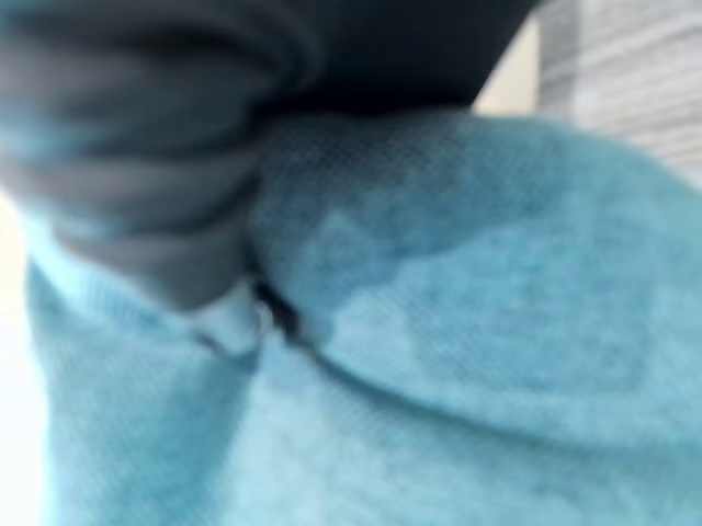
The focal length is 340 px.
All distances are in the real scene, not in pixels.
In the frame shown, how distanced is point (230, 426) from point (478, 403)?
0.066 meters

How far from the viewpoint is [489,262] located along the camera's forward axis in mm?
90

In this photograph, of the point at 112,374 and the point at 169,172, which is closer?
the point at 169,172

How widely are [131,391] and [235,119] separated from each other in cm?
7.3

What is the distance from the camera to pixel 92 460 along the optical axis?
0.092 meters

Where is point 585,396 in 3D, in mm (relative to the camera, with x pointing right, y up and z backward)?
(70, -33, -98)

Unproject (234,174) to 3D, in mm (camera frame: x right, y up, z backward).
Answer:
(-20, 21, -68)

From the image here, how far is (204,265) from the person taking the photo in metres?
0.078

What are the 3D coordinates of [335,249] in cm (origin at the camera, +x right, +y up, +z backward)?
(0.0, 0.8, -9.0)

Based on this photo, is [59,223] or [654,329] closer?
[59,223]

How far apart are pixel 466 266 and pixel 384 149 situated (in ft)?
0.117

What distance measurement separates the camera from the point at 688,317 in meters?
0.093

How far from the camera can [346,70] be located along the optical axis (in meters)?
0.068

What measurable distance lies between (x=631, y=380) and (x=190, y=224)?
0.121 meters

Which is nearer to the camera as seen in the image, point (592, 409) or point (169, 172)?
point (169, 172)

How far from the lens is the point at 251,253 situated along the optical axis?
0.084 meters

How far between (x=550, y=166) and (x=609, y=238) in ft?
0.084

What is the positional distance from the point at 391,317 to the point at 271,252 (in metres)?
0.034

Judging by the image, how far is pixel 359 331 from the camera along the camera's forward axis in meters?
0.087

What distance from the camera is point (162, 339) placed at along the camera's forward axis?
91 mm

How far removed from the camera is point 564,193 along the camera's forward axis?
0.283 ft
